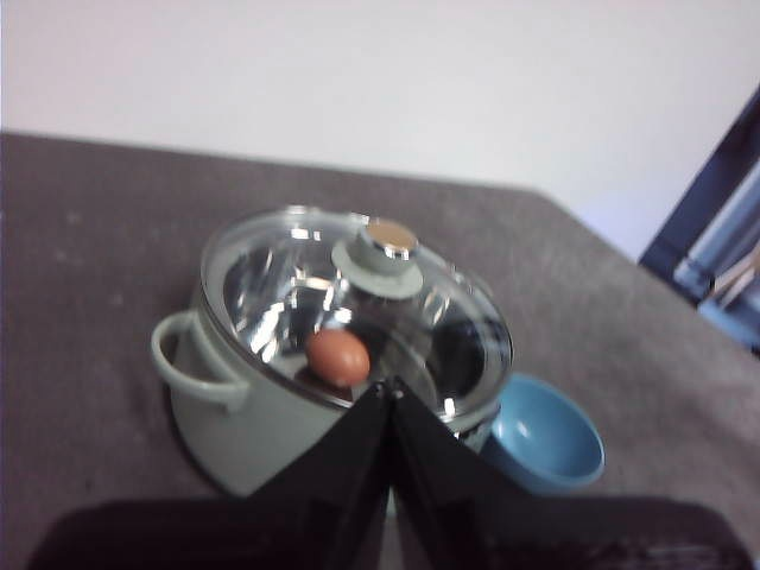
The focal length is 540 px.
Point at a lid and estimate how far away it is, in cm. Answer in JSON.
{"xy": [293, 272], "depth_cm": 46.8}
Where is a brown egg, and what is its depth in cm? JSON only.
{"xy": [339, 356], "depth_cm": 42.9}
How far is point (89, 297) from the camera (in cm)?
51.0
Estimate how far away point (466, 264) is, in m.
0.804
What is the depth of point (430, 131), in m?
1.010
